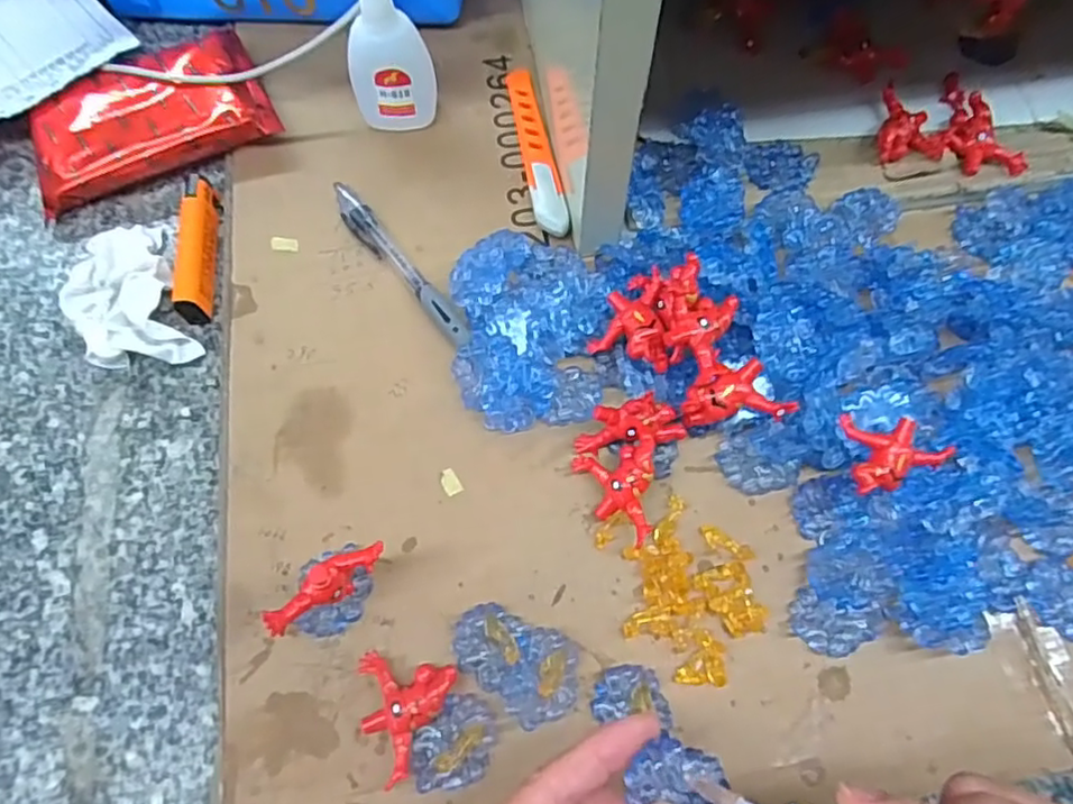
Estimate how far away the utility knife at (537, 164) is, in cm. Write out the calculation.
Edges: (517, 69), (557, 237)
True size parallel to the image plane: about 9.8 cm
Size in pixels = sqrt((557 - 517)^2 + (237 - 69)^2) = 173 px
Focal length: about 710 px
Depth = focal length * true size / size in pixels = 710 * 9.8 / 173 = 40.2 cm
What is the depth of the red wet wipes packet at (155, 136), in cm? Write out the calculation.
Edges: (36, 167), (260, 82)
True size parallel to the image plane: about 13.6 cm
Size in pixels = sqrt((260 - 36)^2 + (167 - 82)^2) = 240 px
Depth = focal length * true size / size in pixels = 710 * 13.6 / 240 = 40.2 cm
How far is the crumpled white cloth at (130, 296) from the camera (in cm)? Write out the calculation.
Edges: (92, 237), (201, 357)
True size parallel to the image plane: about 8.4 cm
Size in pixels = sqrt((201 - 92)^2 + (357 - 237)^2) = 162 px
Depth = focal length * true size / size in pixels = 710 * 8.4 / 162 = 36.8 cm
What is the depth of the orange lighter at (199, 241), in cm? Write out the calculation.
Edges: (203, 176), (189, 324)
True size parallel to the image plane: about 7.9 cm
Size in pixels = sqrt((203 - 189)^2 + (324 - 176)^2) = 149 px
Depth = focal length * true size / size in pixels = 710 * 7.9 / 149 = 37.6 cm
